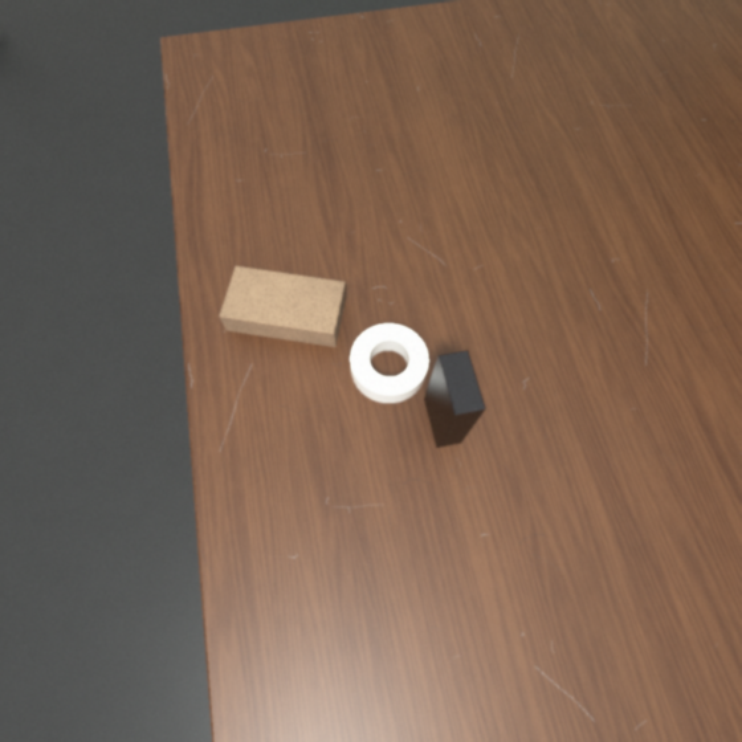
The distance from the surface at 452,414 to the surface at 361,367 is 100mm.
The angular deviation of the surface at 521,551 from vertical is 90°.
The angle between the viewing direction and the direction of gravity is 23°.
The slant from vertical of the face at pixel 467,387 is 90°.
